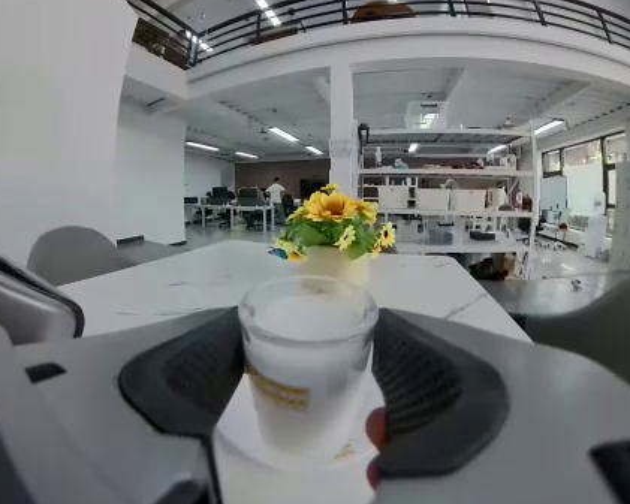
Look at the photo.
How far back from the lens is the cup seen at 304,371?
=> 0.3 feet.
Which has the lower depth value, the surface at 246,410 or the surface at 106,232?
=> The surface at 246,410.
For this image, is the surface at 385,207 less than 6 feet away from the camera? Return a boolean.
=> False
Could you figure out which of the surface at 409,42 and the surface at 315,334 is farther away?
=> The surface at 409,42.
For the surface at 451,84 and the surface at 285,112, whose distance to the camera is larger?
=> The surface at 285,112.
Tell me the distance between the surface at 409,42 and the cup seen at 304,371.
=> 9.2 feet.
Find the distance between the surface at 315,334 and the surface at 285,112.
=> 15.4 feet.
